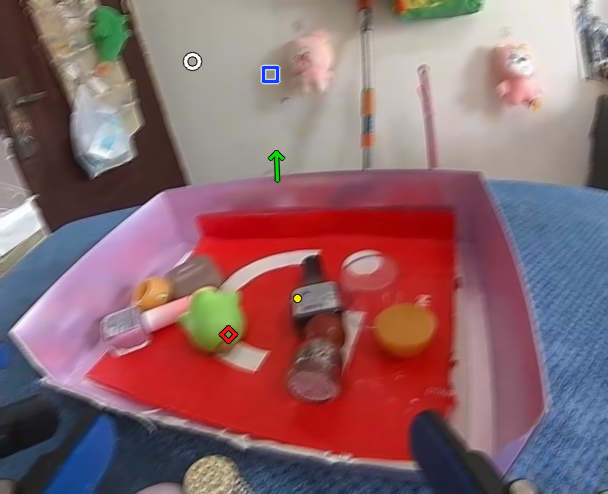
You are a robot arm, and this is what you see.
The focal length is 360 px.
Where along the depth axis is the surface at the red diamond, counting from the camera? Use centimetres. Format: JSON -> {"estimate_cm": 22.7}
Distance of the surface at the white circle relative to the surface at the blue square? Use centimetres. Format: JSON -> {"estimate_cm": 33.7}
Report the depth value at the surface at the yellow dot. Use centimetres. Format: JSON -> {"estimate_cm": 24.6}
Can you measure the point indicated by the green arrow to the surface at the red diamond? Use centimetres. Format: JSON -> {"estimate_cm": 133.5}
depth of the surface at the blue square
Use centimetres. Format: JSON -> {"estimate_cm": 129.8}
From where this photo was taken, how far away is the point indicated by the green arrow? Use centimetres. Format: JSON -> {"estimate_cm": 147.9}
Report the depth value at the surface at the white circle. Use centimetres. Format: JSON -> {"estimate_cm": 130.9}
